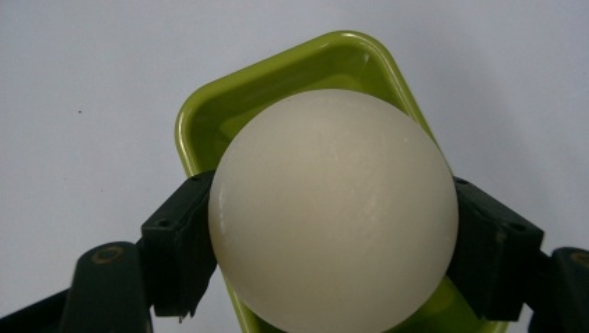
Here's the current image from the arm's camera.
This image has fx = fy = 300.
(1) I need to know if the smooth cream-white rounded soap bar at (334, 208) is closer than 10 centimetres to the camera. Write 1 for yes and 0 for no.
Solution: 1
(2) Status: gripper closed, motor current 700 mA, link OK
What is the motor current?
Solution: 700 mA
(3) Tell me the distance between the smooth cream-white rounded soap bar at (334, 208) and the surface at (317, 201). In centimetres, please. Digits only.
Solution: 0.4
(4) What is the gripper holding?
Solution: a round, cream-white object
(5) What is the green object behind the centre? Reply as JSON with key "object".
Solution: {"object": "tray"}
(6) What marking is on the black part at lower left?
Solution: a small brownish ring
